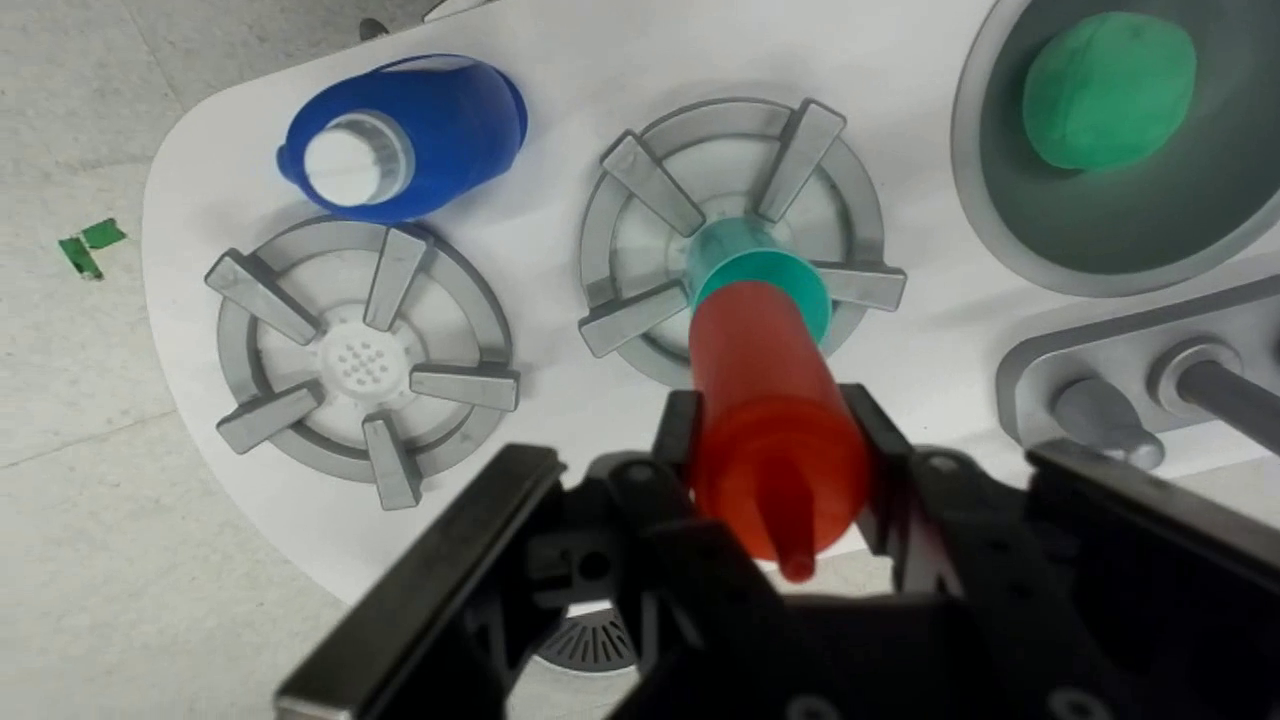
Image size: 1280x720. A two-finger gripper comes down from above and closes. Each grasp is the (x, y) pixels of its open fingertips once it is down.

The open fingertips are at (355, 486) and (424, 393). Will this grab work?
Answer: No

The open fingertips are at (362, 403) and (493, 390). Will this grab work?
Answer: No

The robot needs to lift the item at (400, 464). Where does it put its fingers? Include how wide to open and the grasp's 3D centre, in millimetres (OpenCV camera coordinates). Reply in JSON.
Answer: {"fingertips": [[354, 458], [434, 449]], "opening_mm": 38, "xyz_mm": [-115, 44, 346]}

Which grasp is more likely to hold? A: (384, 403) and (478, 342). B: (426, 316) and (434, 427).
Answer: B

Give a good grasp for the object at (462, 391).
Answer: [[464, 414], [472, 337]]

